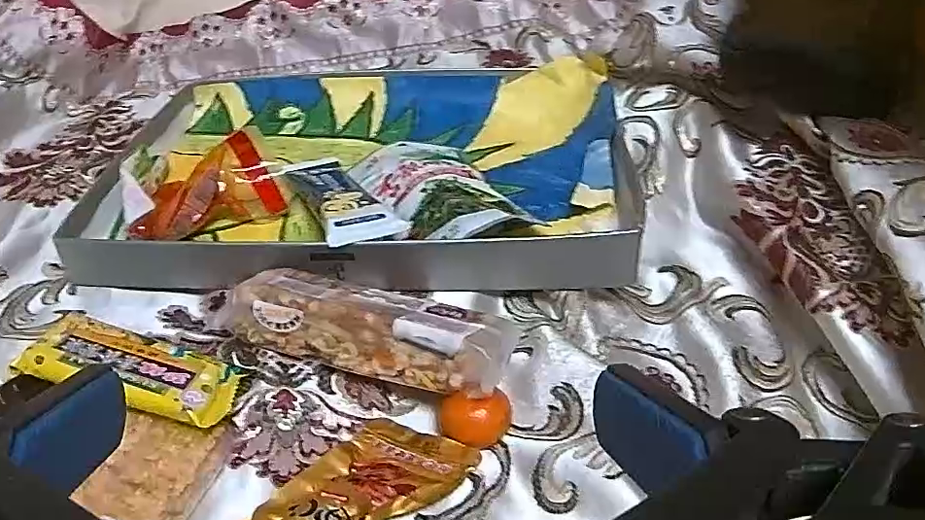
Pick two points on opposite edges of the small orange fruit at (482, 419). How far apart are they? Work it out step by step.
Real size ~ 3.3 cm
Endpoints: (439, 422), (511, 418)
Apparent size = sqrt((511 - 439)**2 + (422 - 418)**2) = 72 px
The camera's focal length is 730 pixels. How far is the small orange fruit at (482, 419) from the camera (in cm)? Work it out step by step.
Distance from the camera = focal length * real size / apparent size = 730 * 3.3 / 72 = 33.5 cm
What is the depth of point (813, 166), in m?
0.423
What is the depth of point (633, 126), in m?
0.490
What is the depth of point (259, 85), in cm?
63.2
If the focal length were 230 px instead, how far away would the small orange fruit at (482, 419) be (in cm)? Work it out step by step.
Distance from the camera = focal length * real size / apparent size = 230 * 3.3 / 72 = 10.5 cm
